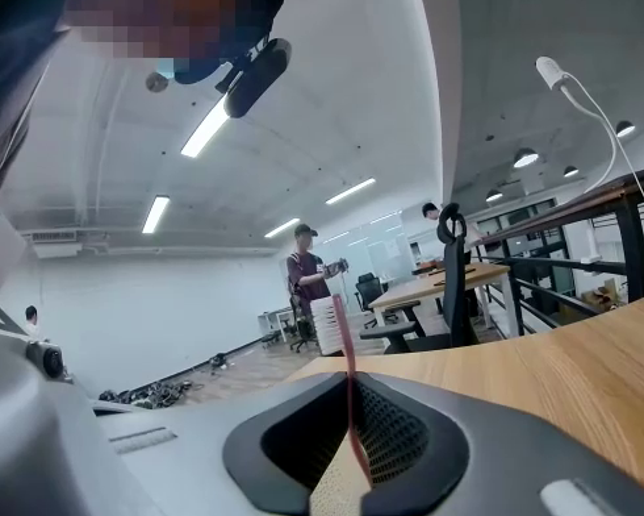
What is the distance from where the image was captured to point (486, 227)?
15.976 ft

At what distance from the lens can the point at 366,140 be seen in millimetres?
3562

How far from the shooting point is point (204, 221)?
16.136ft

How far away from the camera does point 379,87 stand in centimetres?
237.1

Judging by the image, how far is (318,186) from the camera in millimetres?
4978

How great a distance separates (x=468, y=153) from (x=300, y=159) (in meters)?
3.88

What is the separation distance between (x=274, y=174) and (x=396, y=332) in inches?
164.66

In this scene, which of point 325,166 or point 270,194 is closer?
point 325,166

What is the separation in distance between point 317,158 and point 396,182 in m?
2.10

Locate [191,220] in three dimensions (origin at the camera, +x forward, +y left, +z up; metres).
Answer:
(4.648, 3.284, 0.957)

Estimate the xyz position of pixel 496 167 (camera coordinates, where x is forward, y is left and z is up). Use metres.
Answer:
(4.022, -4.675, 2.620)

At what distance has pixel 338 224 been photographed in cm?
545.4

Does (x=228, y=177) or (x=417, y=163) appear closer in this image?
(x=228, y=177)

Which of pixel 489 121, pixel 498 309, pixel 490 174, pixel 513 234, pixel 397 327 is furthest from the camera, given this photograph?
pixel 490 174

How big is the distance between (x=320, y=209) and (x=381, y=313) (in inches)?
187.90

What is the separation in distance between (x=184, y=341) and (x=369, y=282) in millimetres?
4289

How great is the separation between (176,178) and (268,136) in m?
1.85

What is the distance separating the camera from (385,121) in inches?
122.22

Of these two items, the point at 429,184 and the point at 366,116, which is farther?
the point at 429,184

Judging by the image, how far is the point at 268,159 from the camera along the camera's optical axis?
3.60 m

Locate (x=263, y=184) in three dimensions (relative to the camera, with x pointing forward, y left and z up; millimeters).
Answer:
(4358, 1327, 1629)

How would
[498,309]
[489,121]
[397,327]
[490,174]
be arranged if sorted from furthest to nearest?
[490,174] > [489,121] > [498,309] > [397,327]

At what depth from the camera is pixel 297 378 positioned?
478 mm
